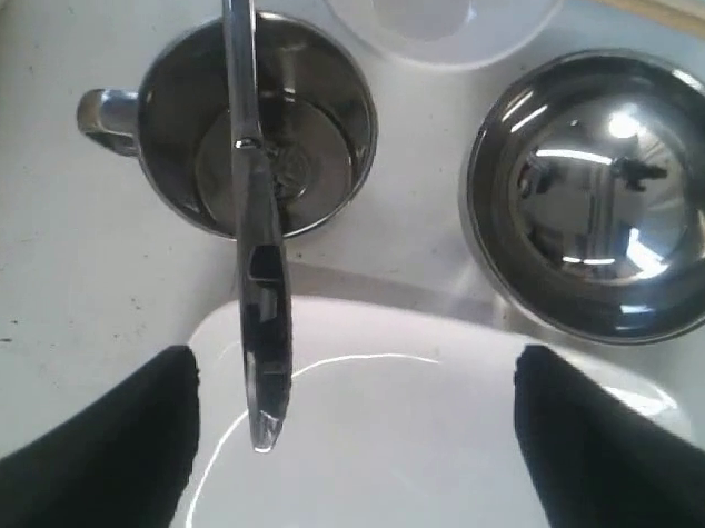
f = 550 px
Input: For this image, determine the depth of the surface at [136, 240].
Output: About 0.255 meters
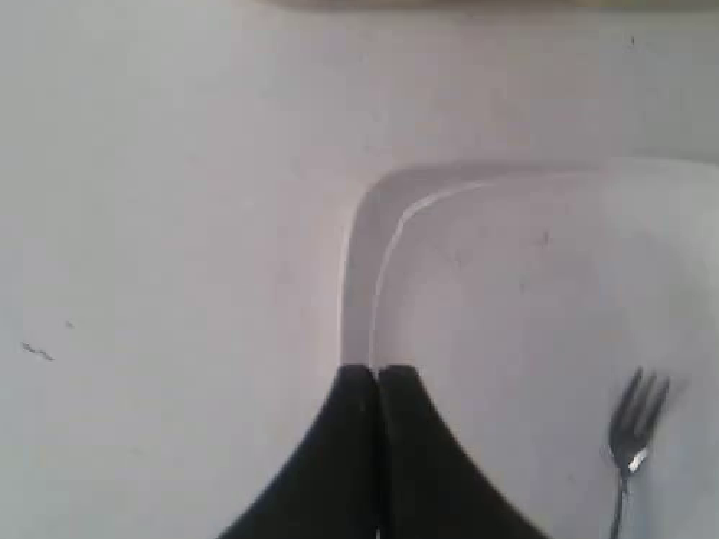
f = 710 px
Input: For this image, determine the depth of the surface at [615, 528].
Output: About 0.352 meters
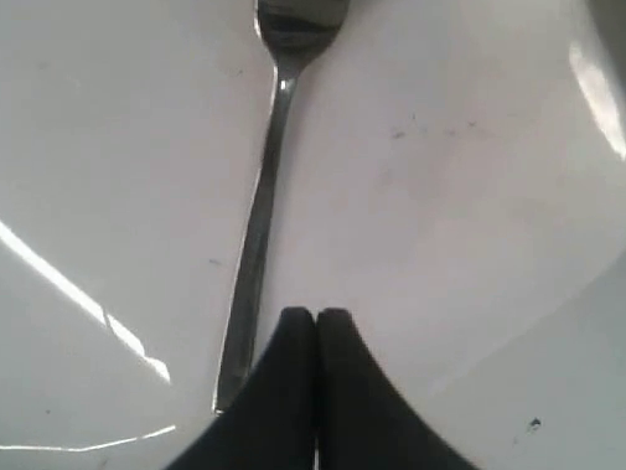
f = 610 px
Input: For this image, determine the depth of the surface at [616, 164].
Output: About 0.187 meters
